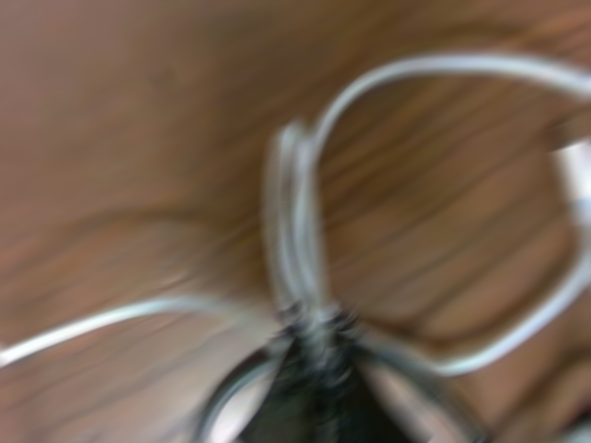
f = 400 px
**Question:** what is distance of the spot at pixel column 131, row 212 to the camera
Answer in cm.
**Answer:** The depth is 12.8 cm.

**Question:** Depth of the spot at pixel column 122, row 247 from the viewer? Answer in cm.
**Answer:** I'd say 12.9 cm.

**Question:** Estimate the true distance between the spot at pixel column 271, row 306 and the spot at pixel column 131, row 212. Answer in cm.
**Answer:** I get 5.3 cm.

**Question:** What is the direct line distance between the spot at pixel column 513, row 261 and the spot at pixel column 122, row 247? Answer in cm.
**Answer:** About 12.5 cm, straight-line.

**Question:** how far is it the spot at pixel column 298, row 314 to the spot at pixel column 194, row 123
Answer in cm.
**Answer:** About 6.9 cm.

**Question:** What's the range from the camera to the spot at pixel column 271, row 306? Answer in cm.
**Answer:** Its depth is about 12.8 cm.

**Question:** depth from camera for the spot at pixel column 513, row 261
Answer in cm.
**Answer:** Approximately 12.6 cm.

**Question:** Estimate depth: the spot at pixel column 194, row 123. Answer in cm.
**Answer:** 12.7 cm.

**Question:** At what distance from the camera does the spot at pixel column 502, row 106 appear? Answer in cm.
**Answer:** About 12.4 cm from the camera.

